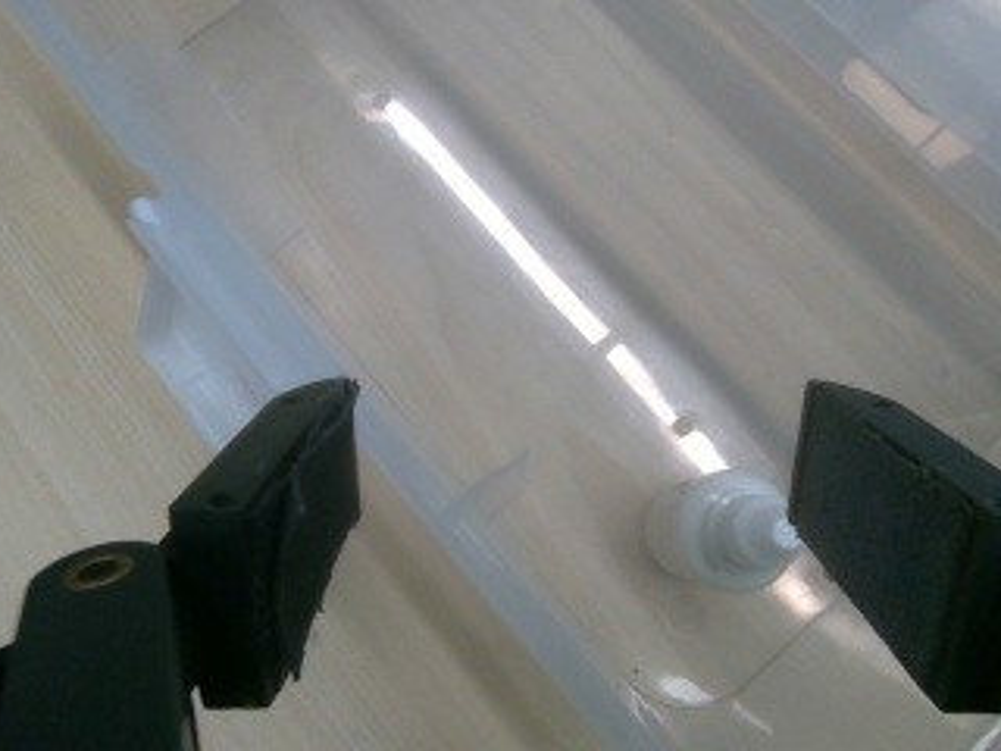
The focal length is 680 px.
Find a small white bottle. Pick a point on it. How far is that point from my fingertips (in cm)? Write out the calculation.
Where the fingertips would meet: at (565, 414), depth ≈ 11.2 cm
Small white bottle: at (717, 530), depth ≈ 21.0 cm
Forward = object depth - fingertip depth = 21.0 - 11.2 = 9.8 cm
Right of the fingertips ≈ 5.5 cm
Down from the fingertips ≈ 4.2 cm
Total distance = sqrt(forward^2 + right^2 + down^2) = sqrt(9.8^2 + 5.5^2 + 4.2^2) = 12.0 cm
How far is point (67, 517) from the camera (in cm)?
22.6
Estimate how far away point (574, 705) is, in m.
0.21
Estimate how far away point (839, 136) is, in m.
0.25
